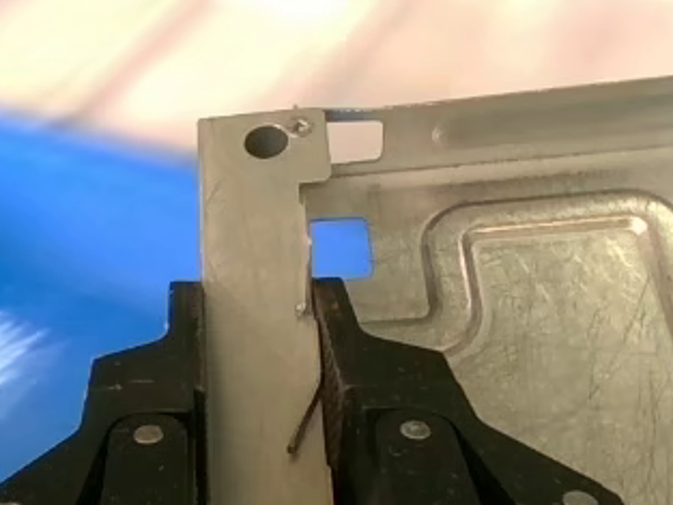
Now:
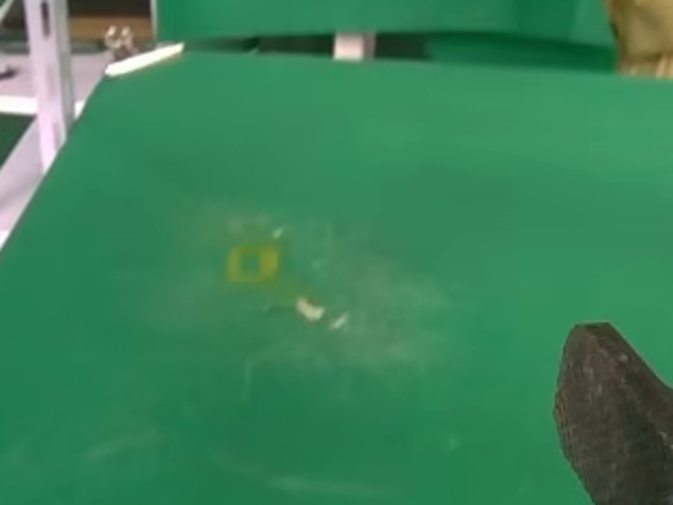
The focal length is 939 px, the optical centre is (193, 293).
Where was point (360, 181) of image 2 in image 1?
out of view
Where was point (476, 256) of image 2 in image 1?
out of view
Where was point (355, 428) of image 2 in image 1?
out of view
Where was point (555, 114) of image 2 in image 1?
out of view
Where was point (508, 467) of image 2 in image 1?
out of view
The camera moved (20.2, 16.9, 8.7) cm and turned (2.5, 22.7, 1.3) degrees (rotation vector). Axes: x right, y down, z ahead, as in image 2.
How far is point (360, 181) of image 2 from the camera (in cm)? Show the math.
Match in image 1: out of view, so can't triangulate
Depth by eye ~ 65.9 cm
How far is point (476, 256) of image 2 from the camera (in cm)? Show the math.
Match in image 1: out of view, so can't triangulate
Depth by eye ~ 59.1 cm
